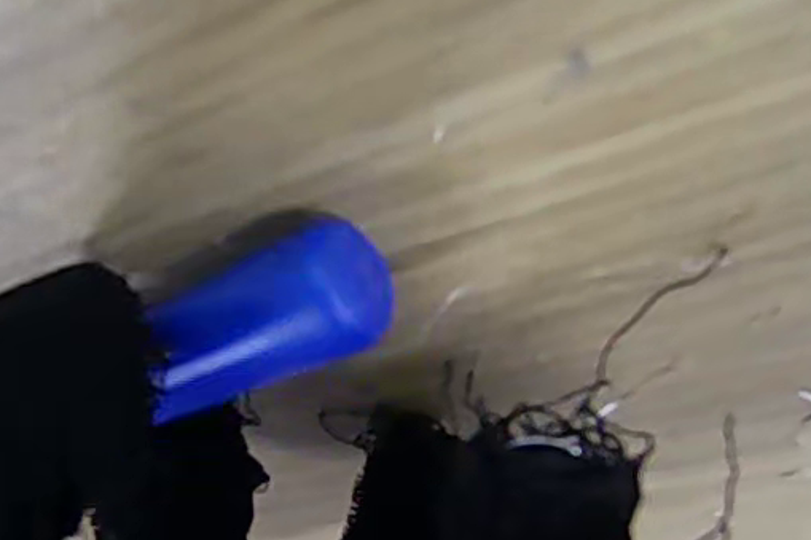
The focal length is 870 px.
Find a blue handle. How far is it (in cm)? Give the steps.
Location: (293, 309)
Edge pixels: (240, 259), (284, 377)
Size in pixels = √((284 − 240)² + (377 − 259)²) = 126 px
Real size ≈ 1.4 cm
Depth = focal length × real size / size in pixels = 870 × 1.4 / 126 = 9.7 cm
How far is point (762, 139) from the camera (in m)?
0.08
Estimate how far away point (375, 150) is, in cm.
8.7
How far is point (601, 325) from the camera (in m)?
0.11
